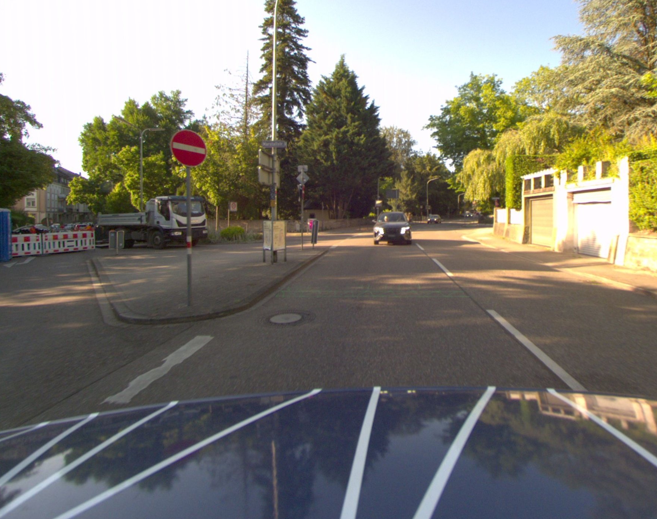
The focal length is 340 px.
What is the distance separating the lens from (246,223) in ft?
118

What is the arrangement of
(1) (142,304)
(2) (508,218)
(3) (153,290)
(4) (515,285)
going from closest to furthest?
(1) (142,304) → (4) (515,285) → (3) (153,290) → (2) (508,218)

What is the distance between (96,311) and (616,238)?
13149 mm

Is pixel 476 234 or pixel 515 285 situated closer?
pixel 515 285

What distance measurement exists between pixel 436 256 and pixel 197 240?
1333 cm

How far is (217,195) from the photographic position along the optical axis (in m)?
33.3

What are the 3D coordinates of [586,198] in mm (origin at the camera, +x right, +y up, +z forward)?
(9340, 2153, 10784)

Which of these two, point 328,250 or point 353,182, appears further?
point 353,182

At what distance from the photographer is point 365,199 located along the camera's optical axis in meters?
49.4

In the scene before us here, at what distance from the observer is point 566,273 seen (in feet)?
31.1

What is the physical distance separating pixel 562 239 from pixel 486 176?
24.3ft

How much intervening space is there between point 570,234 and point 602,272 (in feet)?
11.0

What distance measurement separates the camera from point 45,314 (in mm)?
7132

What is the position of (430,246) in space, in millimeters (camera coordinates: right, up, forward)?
(5417, 693, 17081)

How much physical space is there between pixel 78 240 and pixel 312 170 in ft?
62.6

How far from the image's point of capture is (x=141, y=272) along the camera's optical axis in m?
11.2

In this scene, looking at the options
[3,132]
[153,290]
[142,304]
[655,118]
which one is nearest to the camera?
[142,304]

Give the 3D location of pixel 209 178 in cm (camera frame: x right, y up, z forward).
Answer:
(-1084, 773, 3314)

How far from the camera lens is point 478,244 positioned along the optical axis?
17642 millimetres

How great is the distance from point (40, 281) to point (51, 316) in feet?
18.2

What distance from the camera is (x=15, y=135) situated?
29991mm

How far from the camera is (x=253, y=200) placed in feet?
117

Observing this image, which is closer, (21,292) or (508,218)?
(21,292)
